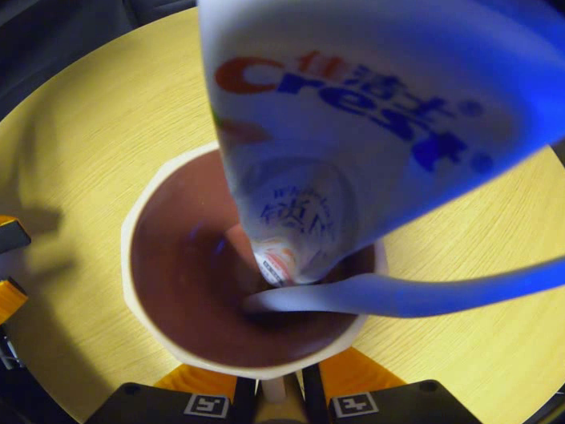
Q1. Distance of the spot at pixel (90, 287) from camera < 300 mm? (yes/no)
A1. Yes.

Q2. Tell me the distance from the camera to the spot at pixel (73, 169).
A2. That's 199 mm.

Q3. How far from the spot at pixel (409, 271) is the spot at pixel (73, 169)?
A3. approx 327 mm

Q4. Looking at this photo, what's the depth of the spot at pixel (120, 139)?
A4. Roughly 208 mm from the viewpoint.

